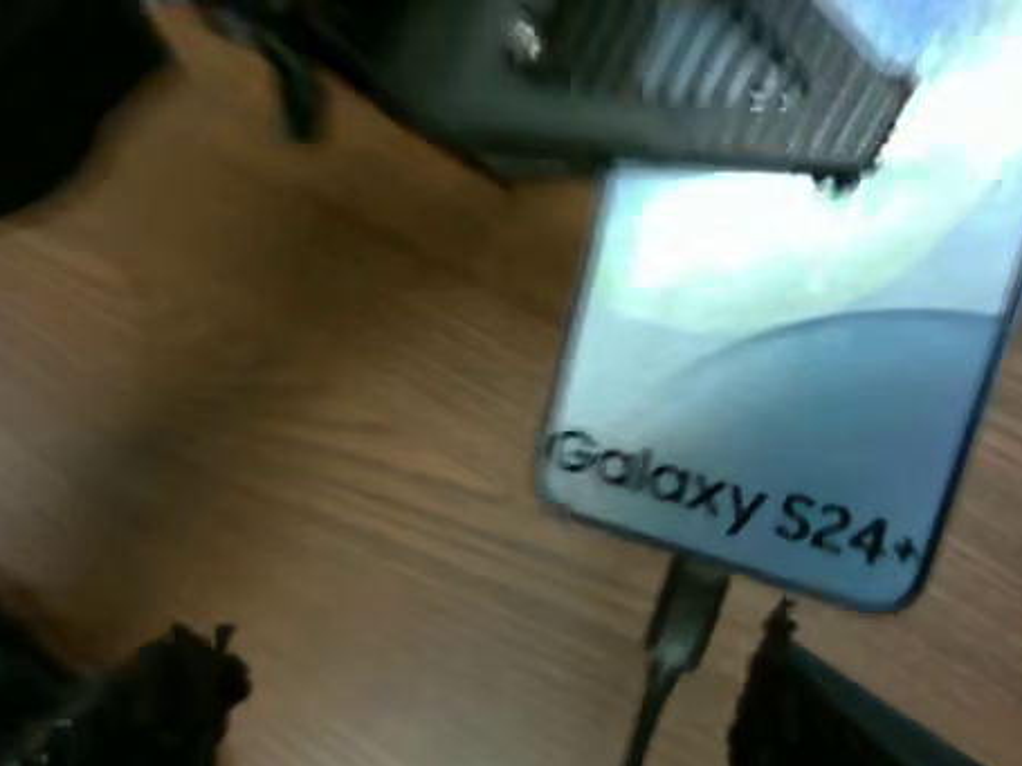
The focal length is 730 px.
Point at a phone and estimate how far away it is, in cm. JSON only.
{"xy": [800, 306], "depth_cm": 13.2}
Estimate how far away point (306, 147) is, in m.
0.416
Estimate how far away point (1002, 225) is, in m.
0.120
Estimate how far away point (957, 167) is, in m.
0.121
